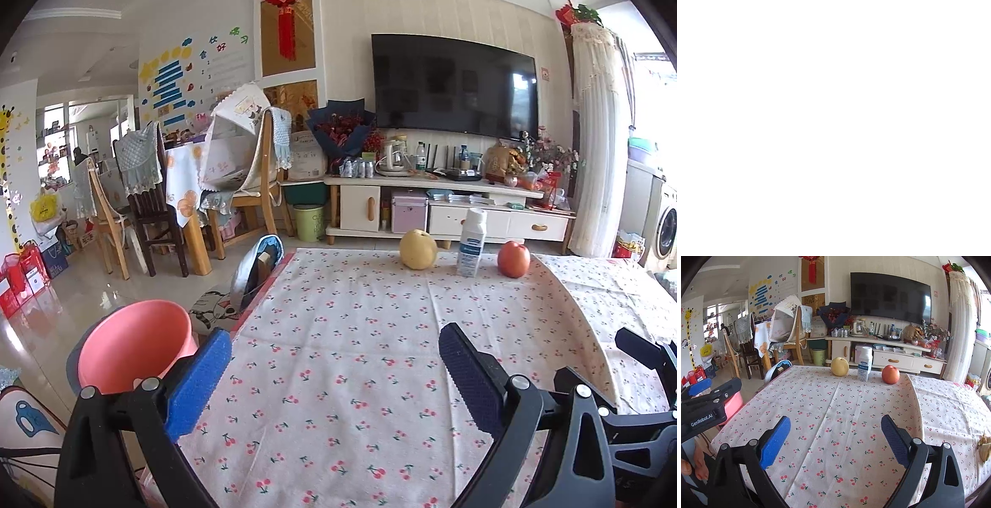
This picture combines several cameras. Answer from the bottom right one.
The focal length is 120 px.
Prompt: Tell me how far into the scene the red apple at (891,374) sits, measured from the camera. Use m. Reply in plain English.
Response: Maybe 0.44 m.

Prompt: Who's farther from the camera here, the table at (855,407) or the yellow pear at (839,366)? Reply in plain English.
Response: The yellow pear lies farther out.

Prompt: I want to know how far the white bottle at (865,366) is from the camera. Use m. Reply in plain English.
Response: Roughly 0.45 m.

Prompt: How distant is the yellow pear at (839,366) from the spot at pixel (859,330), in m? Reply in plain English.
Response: 1.17 m

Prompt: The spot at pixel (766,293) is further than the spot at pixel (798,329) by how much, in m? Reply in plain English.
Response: Close to 0.26 m.

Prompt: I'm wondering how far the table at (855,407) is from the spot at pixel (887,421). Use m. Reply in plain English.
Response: Best guess: 0.26 m.

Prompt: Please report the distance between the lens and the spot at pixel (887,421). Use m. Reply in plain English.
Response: I'd say 0.10 m.

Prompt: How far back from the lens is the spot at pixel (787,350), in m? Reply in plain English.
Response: It's roughly 1.87 m from the lens.

